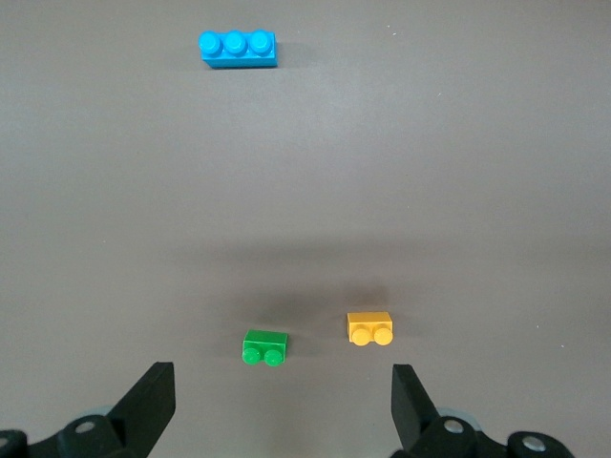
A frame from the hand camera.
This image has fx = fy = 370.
At what distance from the camera does point (220, 53) appear, in cm?
46.6 cm
At what distance from the camera does point (117, 207) appear, in cm?
54.3 cm
At what distance from the camera does point (72, 355) appear, in cm?
58.8 cm
